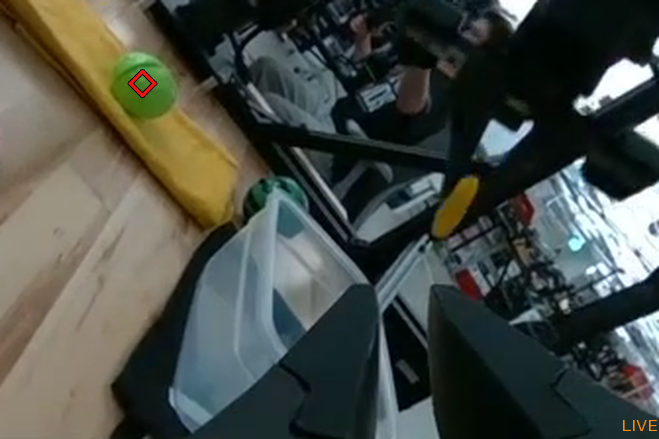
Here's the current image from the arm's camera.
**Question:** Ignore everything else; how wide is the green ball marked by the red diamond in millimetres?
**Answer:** 48 mm.

